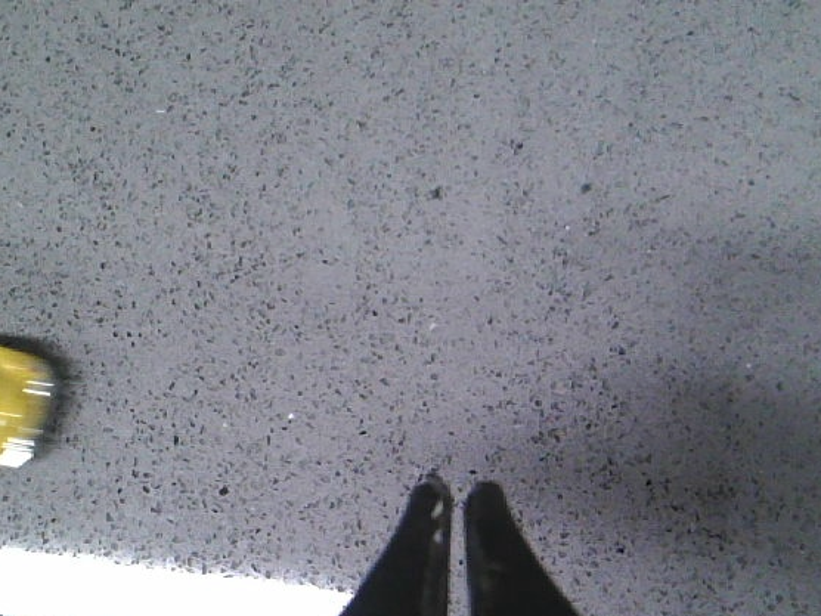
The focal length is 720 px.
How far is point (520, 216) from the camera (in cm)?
29.3
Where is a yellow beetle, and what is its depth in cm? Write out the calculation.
Position in the image: (15, 387)
Edge pixels: (15, 350), (15, 467)
Size in pixels = 467 - 350 = 117 px
Actual size ≈ 4.5 cm
Depth = focal length · actual size / size in pixels = 720 · 4.5 / 117 = 27.7 cm
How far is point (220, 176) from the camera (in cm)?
30.0
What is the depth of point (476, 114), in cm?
30.2
